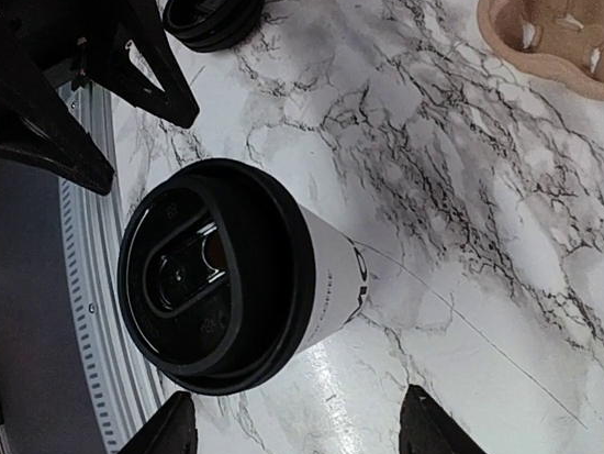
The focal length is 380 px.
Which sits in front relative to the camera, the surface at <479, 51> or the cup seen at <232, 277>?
the cup seen at <232, 277>
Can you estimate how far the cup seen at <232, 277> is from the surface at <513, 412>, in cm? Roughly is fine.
18 cm
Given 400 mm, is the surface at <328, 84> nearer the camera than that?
yes
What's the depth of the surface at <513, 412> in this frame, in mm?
175 mm
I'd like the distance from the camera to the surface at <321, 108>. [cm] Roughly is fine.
26 cm
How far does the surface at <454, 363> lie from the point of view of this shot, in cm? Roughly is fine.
20 cm
